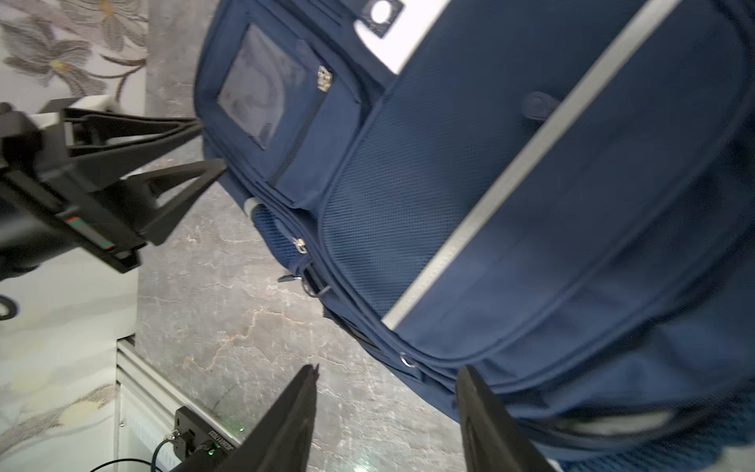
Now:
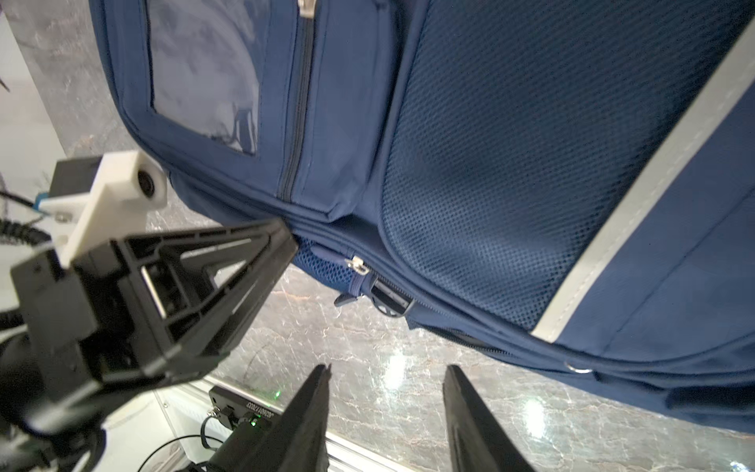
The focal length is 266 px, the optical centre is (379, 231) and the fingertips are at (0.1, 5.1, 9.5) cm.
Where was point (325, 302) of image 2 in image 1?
[316, 330]
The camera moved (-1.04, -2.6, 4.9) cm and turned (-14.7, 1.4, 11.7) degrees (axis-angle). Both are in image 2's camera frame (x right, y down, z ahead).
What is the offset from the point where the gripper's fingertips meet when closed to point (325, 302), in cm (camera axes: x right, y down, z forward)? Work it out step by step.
Match in image 1: (316, 330)
Lens distortion: small, but non-square pixels can throw off triangulation
Estimated depth ≈ 24.6 cm
Right of the camera ≈ -5.0 cm
Down from the camera ≈ 6.1 cm
From the fingertips = (right, down, depth) − fingertips = (-5.0, 6.1, 24.6) − (0.1, 5.1, 9.5) = (-5.1, 1.0, 15.1) cm
Between the fingers? no
